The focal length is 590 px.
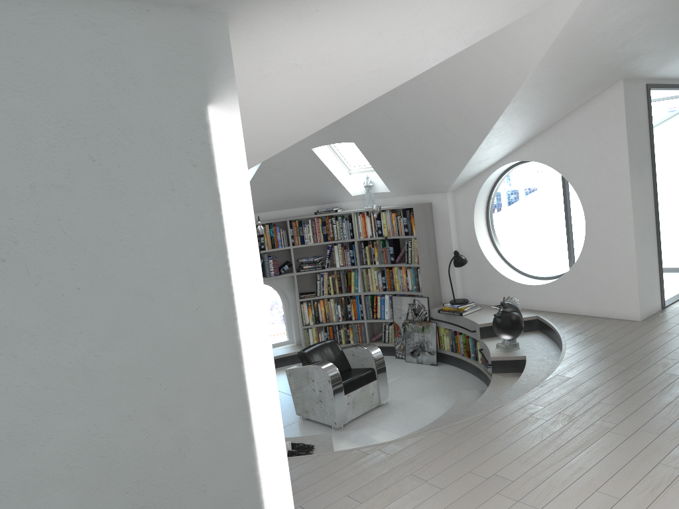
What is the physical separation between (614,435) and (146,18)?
3.57m

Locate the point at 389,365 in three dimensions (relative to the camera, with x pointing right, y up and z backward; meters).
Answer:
(0.66, -1.69, -7.74)

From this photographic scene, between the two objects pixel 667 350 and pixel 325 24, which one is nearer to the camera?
pixel 325 24

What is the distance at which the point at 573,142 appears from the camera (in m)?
6.27

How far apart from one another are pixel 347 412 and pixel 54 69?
185 inches

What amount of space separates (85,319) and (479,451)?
262 centimetres

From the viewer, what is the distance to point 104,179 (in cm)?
226

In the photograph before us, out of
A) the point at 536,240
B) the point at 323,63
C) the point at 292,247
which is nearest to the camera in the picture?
the point at 323,63

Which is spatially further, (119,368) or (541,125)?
(541,125)

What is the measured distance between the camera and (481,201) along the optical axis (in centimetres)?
746

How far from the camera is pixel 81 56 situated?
2211 mm

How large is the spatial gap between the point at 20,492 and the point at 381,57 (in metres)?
2.81

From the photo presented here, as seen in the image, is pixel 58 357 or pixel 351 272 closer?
pixel 58 357

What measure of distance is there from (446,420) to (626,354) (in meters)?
1.69

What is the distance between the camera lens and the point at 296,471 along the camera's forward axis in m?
3.77

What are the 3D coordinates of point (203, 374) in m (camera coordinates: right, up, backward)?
(-0.59, -0.59, -2.53)

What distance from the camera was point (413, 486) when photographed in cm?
342

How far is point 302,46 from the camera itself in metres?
3.09

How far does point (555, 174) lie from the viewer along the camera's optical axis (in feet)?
117

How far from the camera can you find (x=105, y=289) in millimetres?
2266

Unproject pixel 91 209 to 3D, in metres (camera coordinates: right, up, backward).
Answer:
(-0.94, 0.11, -2.24)

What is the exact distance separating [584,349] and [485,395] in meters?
1.00

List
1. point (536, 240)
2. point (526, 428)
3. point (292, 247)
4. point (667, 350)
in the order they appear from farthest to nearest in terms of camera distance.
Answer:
point (536, 240) → point (292, 247) → point (667, 350) → point (526, 428)
